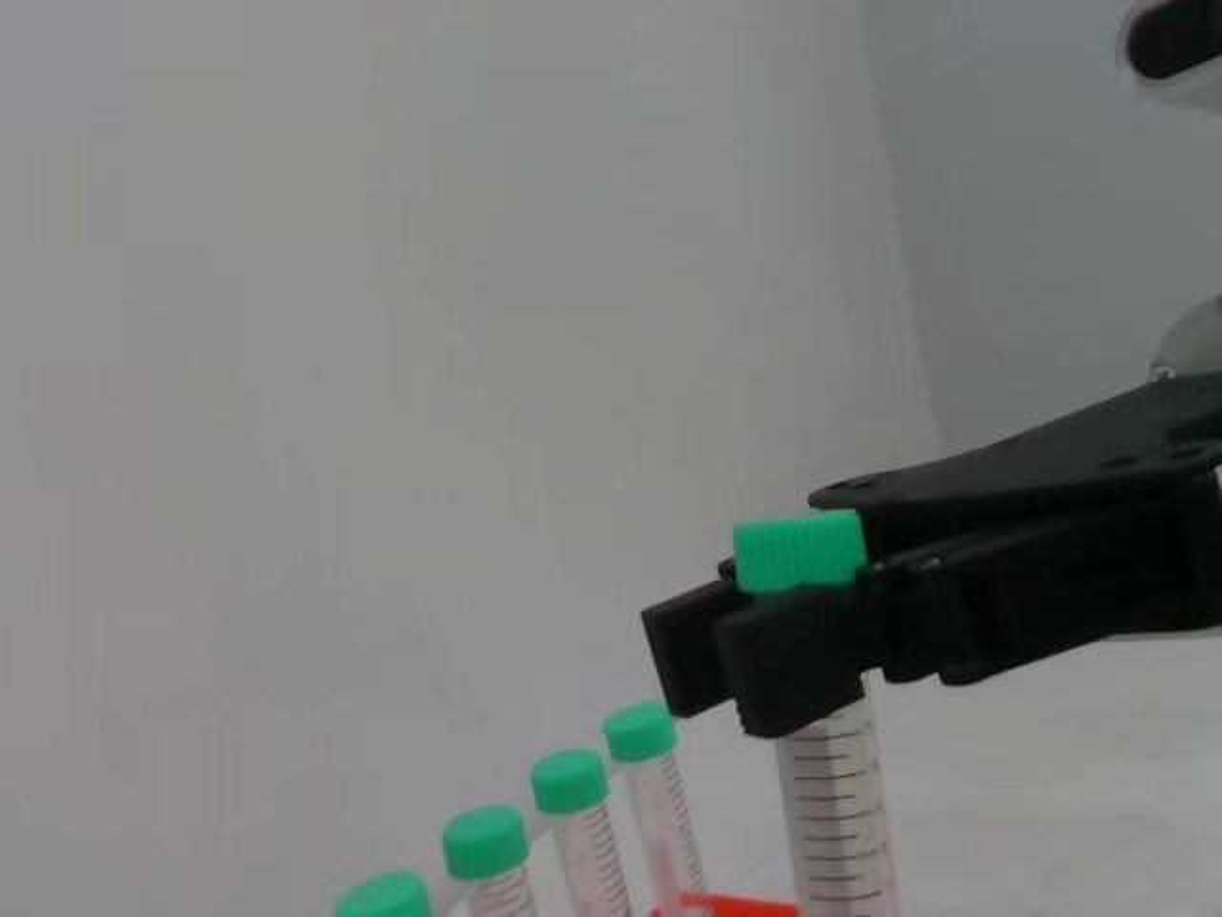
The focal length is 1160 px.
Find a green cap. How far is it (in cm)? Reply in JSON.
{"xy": [485, 845], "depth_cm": 30.1}
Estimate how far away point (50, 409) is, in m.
0.430
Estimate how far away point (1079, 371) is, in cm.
100.4
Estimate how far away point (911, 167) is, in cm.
105.2
